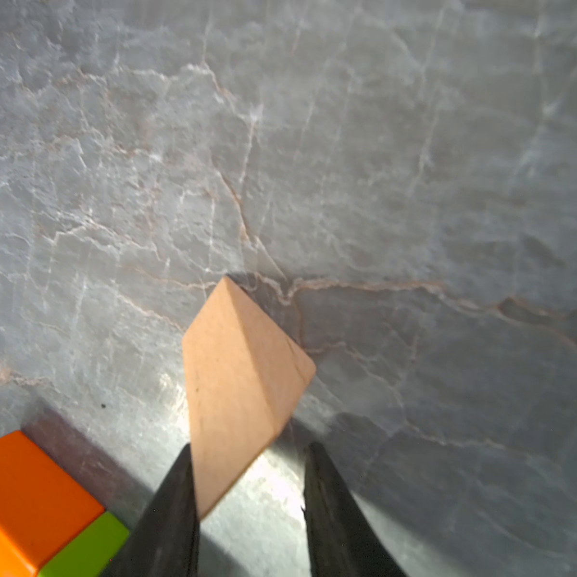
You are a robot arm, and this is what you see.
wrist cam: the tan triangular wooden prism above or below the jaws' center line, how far 1.3in up
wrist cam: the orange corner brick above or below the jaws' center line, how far 1.5in down
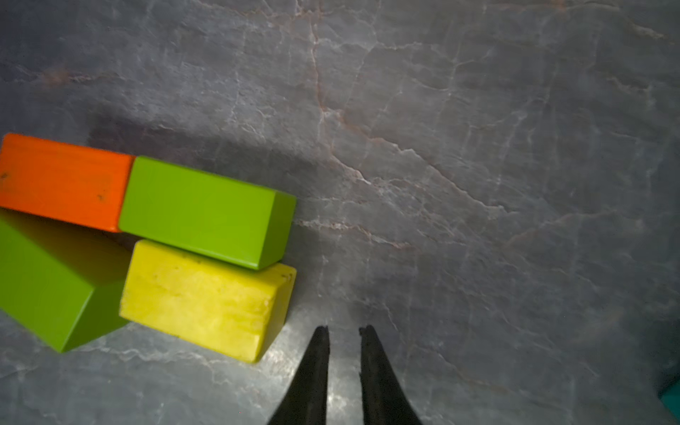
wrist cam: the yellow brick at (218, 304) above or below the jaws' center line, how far 0.7in up
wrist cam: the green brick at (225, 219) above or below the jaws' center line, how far 1.7in up
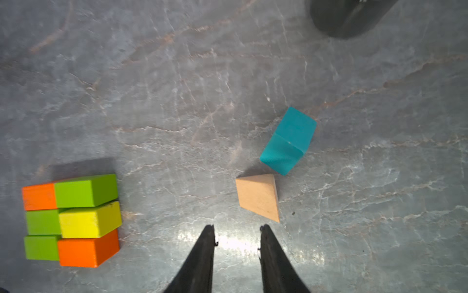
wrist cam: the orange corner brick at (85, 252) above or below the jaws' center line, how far 4.1in down
